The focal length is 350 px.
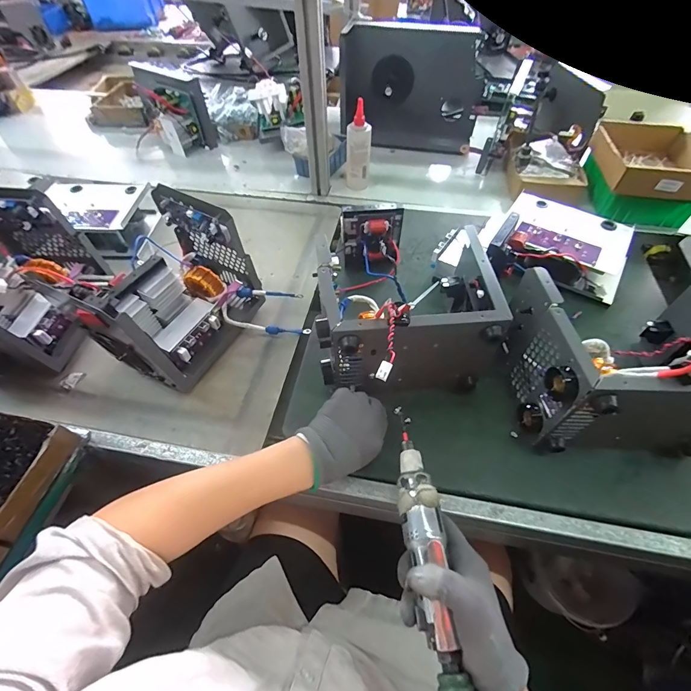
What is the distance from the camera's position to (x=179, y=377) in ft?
1.66

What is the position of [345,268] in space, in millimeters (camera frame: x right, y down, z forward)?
(1, -148, 674)

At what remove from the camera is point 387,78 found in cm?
88.6

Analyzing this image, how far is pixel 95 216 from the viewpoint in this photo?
2.269ft

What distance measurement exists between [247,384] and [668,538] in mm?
555

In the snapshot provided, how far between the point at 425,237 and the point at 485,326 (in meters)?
0.39

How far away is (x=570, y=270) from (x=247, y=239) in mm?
608

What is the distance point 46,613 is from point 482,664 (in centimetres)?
33.3

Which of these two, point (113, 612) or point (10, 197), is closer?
point (113, 612)

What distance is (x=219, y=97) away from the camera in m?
1.05

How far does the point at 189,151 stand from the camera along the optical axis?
0.96m

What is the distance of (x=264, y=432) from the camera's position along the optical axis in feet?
1.61

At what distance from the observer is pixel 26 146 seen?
106.5cm

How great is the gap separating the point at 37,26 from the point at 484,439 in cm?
235.7

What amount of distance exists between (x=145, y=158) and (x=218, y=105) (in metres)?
0.26

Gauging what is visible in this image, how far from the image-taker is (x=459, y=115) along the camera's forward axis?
92.3cm

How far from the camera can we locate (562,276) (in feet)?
2.00

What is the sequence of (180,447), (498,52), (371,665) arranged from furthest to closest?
(498,52)
(180,447)
(371,665)

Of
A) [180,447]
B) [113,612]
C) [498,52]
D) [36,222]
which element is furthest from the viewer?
[498,52]

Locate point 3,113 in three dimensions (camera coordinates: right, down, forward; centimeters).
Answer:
(-109.1, -74.3, 113.1)

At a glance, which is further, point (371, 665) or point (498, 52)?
point (498, 52)

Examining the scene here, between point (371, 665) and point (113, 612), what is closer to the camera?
point (113, 612)

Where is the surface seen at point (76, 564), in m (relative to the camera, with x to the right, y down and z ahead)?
(-0.220, 0.179, 0.289)
